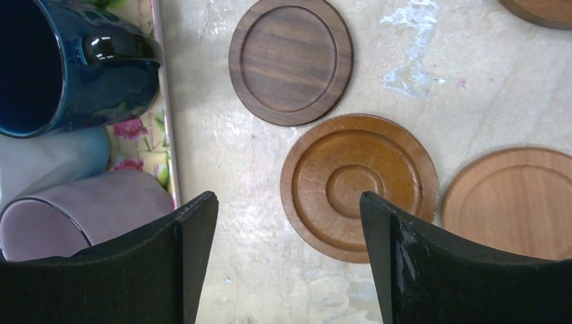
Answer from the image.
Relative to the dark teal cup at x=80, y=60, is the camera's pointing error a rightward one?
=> yes
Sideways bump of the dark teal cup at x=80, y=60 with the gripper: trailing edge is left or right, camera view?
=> right
